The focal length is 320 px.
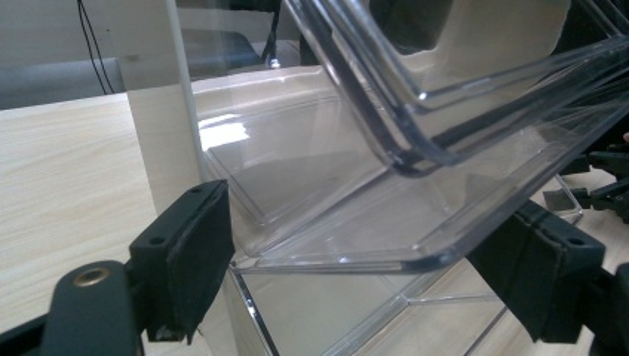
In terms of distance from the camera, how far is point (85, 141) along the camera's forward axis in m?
0.33

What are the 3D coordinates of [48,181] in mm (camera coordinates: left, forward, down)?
(235, 283, 4)

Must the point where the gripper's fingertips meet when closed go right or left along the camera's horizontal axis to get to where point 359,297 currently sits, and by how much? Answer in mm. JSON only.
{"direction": "right", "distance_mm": 25}

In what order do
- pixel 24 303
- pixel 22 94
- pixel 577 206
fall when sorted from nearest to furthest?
pixel 24 303 → pixel 577 206 → pixel 22 94

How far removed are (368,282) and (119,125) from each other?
31.4cm

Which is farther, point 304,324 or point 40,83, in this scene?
point 40,83

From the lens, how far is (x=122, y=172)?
30.5 cm

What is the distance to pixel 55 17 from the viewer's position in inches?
44.71

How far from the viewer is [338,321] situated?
230 mm

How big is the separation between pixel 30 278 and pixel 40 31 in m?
1.34

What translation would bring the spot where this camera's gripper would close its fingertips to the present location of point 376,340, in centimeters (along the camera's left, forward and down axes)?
(-3.4, 11.2, 10.8)

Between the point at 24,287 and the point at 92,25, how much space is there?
134.2cm

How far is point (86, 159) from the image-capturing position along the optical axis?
0.31 m

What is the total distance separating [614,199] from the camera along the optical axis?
0.31 meters

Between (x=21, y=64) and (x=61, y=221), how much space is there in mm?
1331

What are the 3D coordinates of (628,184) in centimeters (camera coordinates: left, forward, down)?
(-31.3, 31.7, 0.7)

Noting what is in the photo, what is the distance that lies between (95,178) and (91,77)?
1219 millimetres

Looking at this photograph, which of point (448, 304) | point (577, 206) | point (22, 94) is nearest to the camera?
point (448, 304)

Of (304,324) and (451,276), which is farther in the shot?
(451,276)

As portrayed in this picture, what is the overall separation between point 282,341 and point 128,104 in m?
0.33

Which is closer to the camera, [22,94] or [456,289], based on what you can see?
[456,289]

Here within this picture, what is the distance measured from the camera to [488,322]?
249 millimetres

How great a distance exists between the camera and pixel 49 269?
225 mm

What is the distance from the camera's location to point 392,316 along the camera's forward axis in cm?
23.9

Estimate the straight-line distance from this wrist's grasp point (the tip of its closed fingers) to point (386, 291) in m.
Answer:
0.17

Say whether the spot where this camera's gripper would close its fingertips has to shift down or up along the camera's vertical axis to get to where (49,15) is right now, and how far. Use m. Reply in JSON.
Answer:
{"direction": "up", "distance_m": 0.578}

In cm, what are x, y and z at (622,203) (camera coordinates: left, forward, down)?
(-30.0, 30.9, 2.6)
